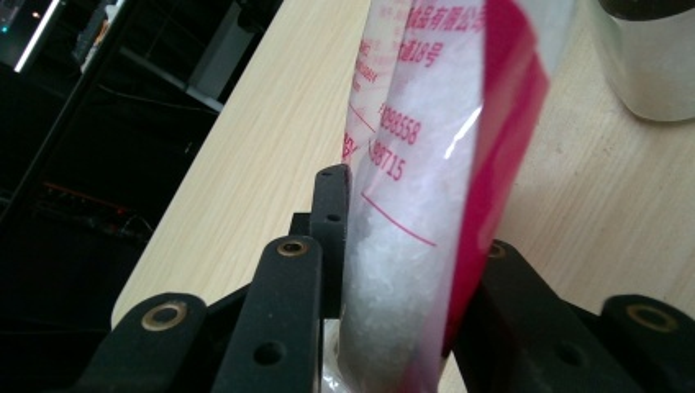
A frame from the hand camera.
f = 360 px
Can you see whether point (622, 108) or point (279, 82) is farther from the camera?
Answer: That would be point (279, 82).
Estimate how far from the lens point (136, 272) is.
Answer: It's about 477 mm away.
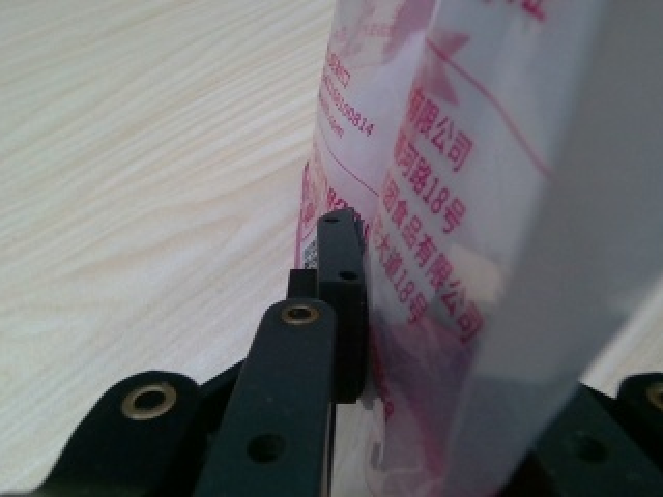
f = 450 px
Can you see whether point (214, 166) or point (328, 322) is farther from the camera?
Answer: That would be point (214, 166).
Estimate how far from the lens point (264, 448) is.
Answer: It's about 53 mm away.
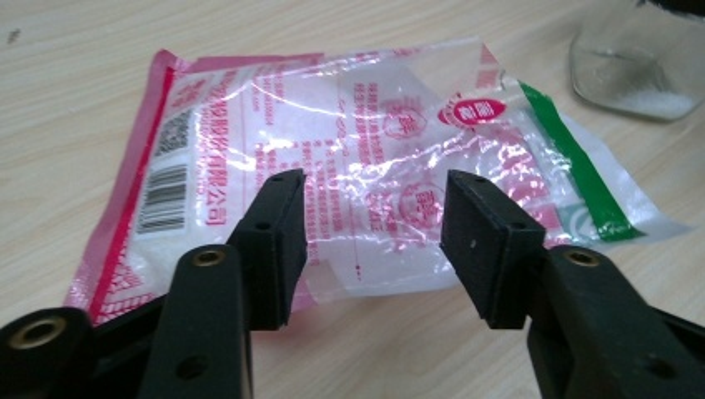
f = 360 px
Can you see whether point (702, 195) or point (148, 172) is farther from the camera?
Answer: That would be point (702, 195).
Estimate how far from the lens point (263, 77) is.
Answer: It's about 165 mm away.
